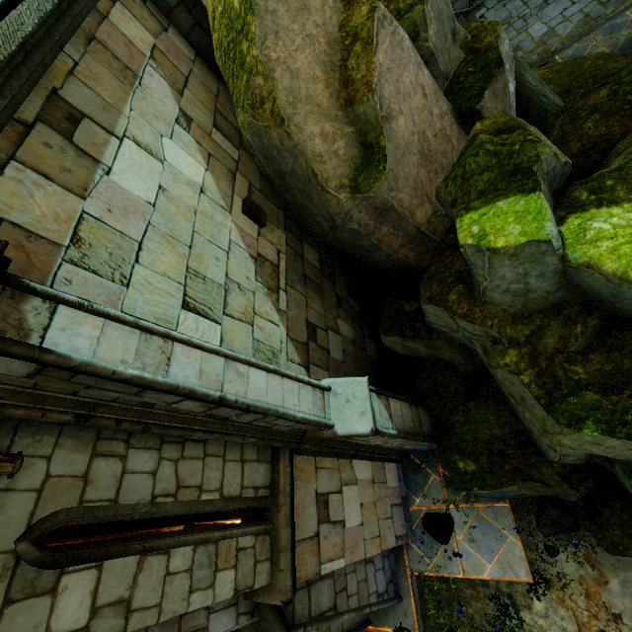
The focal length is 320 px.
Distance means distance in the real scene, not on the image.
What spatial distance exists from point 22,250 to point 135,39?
4.28m

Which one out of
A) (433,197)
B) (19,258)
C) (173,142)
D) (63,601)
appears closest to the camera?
(63,601)

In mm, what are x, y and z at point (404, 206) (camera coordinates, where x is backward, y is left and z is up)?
(-4863, -1360, 1679)

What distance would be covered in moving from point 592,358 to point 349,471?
4.01 meters

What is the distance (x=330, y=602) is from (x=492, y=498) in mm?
3398

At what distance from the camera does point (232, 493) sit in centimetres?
366

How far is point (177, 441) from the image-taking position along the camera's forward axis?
3.32 m

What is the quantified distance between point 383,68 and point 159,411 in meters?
5.13

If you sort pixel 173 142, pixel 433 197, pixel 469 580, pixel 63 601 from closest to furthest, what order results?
1. pixel 63 601
2. pixel 173 142
3. pixel 433 197
4. pixel 469 580

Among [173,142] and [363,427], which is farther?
[173,142]

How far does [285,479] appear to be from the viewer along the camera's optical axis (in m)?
4.15

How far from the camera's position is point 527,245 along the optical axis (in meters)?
3.44

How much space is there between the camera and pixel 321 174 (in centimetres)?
466

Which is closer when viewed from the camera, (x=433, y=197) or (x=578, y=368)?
(x=578, y=368)

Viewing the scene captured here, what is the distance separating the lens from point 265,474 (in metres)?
4.13

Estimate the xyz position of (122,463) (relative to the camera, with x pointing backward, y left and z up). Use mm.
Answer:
(-2863, 1749, -1338)

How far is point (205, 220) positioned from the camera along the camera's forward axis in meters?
4.80

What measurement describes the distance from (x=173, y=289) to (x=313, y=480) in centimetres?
342

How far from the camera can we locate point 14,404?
2180 millimetres

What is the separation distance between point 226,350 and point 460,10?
74.0 feet

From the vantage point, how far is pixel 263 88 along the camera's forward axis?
14.6 ft

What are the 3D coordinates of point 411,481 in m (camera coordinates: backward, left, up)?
(-7.17, -2.16, -3.75)

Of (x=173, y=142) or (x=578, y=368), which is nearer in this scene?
(x=578, y=368)
